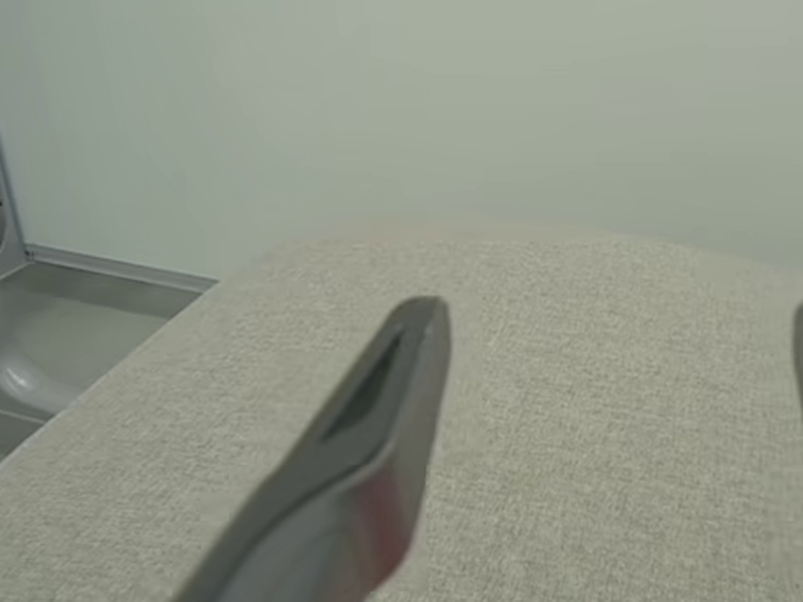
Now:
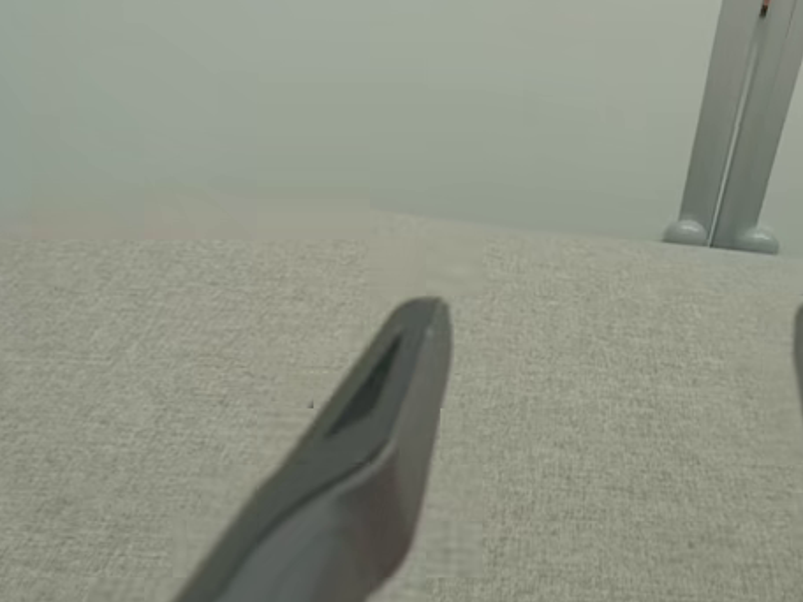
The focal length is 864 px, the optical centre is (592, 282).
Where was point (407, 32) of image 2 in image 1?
[669, 79]
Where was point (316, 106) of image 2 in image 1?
[580, 142]
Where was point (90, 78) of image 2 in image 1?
[393, 110]
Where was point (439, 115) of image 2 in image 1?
[689, 154]
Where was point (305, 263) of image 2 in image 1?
[610, 281]
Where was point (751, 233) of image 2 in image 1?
out of view
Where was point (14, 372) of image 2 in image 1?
hidden
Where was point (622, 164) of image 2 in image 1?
out of view
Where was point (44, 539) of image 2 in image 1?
[448, 481]
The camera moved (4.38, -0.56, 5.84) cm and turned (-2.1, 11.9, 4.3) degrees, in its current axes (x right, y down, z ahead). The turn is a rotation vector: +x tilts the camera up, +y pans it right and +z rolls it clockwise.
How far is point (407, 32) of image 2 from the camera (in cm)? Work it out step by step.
In image 1: (669, 79)
Lens distortion: small
With the camera's turn undone = (669, 79) rotated by (2.1, -11.9, -4.3) degrees = (472, 46)
Disparity in x = 472 - 407 = 65 px
Pixels from centre = 472 - 592 = -120 px
Depth = (focal length * move right - pixels from centre * move ahead) / disparity = (864 * 4.38 - (-120) * 5.84) / 65 = (3784.32 - (-700.8)) / 65 = 4485.12 / 65 = 69.0 cm
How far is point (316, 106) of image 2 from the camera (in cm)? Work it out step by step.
In image 1: (580, 142)
Lens distortion: small
With the camera's turn undone = (580, 142) rotated by (2.1, -11.9, -4.3) degrees = (385, 113)
Disparity in x = 385 - 316 = 69 px
Pixels from centre = 385 - 592 = -207 px
Depth = (focal length * move right - pixels from centre * move ahead) / disparity = (864 * 4.38 - (-207) * 5.84) / 69 = (3784.32 - (-1208.88)) / 69 = 4993.2 / 69 = 72.4 cm
